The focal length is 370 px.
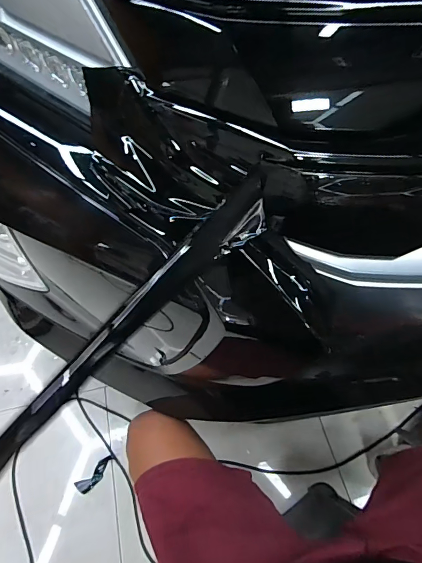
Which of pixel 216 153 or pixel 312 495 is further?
pixel 312 495

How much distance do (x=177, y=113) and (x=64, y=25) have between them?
139mm

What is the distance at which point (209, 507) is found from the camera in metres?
0.533

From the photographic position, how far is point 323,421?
106.7 centimetres

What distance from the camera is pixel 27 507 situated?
0.988 m

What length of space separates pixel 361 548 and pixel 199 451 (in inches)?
10.01

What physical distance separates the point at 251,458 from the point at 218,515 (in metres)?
0.514

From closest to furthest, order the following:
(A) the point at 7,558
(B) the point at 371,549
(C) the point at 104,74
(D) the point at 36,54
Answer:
(C) the point at 104,74
(D) the point at 36,54
(B) the point at 371,549
(A) the point at 7,558

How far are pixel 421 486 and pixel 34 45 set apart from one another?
0.725 meters

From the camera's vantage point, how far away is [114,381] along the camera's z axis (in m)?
0.614

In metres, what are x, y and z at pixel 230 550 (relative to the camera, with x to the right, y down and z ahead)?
(0.024, 0.355, 0.501)

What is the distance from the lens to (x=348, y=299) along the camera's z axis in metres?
0.568

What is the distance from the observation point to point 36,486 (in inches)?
39.61

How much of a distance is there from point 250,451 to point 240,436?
44 mm

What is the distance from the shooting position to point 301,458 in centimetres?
100.6

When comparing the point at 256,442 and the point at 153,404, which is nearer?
the point at 153,404

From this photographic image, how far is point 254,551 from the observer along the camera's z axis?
1.646ft

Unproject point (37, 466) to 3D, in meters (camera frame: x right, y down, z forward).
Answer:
(-0.479, 0.506, 1.015)

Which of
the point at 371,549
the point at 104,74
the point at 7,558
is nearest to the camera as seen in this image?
the point at 104,74

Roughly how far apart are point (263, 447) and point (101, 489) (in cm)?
45.7

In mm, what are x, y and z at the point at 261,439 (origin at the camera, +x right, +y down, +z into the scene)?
(135, 427, 1025)

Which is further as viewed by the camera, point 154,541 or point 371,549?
point 154,541

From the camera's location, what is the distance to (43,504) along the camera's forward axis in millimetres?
1002
